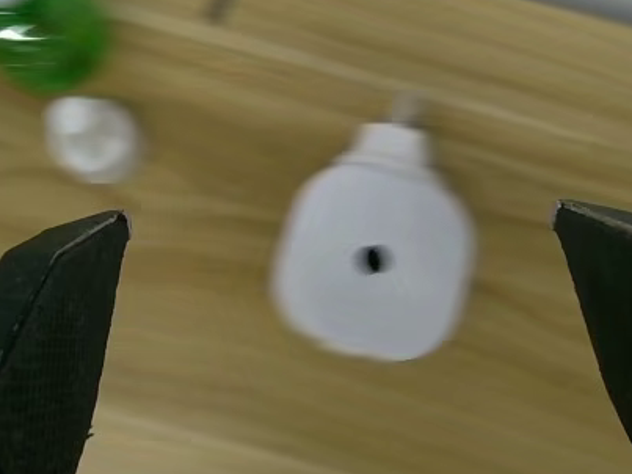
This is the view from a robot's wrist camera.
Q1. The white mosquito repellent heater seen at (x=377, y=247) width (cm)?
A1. 6.7 centimeters.

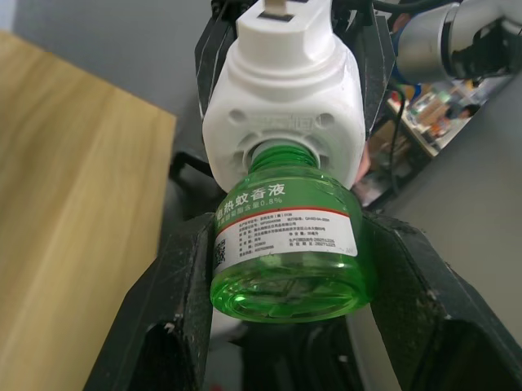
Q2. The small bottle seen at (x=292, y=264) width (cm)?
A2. 3.4 centimeters.

